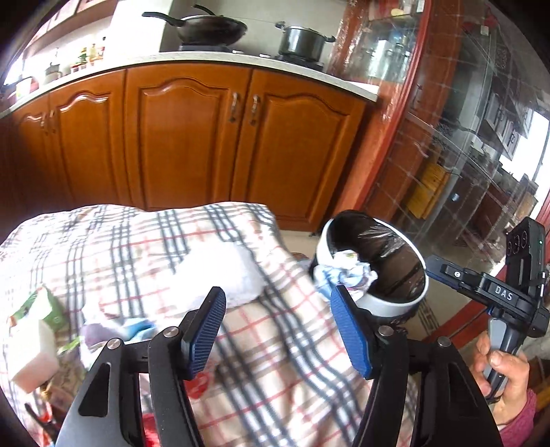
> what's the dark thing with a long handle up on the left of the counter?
it looks like a wok or frying pan with a lid on it.
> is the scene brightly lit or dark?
it's fairly bright, with daylight coming in from the right side.
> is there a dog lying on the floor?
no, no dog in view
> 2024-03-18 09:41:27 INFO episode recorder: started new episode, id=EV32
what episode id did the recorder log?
EV32
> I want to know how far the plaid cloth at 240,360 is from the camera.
Maybe 16.3 centimeters.
